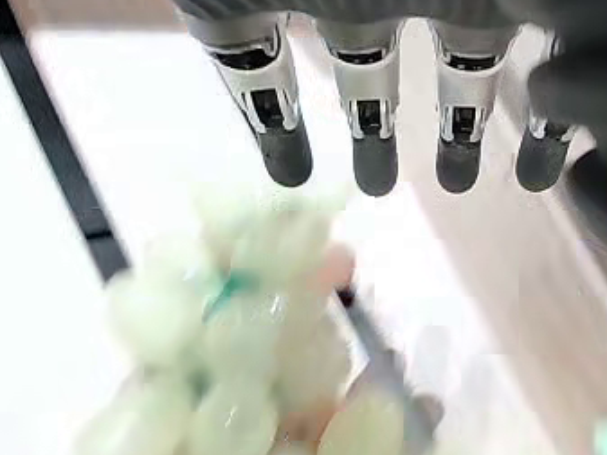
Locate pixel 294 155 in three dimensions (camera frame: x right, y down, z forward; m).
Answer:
(-0.002, -0.018, 0.149)

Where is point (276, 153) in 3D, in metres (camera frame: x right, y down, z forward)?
(-0.006, -0.018, 0.148)

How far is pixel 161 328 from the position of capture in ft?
0.498

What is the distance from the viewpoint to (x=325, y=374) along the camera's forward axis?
0.504 ft

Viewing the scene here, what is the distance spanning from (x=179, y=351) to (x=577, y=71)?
0.407 ft

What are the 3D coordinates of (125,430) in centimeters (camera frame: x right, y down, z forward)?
(-3.9, 4.6, 13.2)

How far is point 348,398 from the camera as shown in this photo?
0.149 m

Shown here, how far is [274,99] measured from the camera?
13.6cm

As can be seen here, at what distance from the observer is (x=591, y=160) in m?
0.058

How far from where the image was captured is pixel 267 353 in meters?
0.150

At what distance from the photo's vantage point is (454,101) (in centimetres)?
14.6

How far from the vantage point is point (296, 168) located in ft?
0.501

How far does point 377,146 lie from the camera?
0.501ft
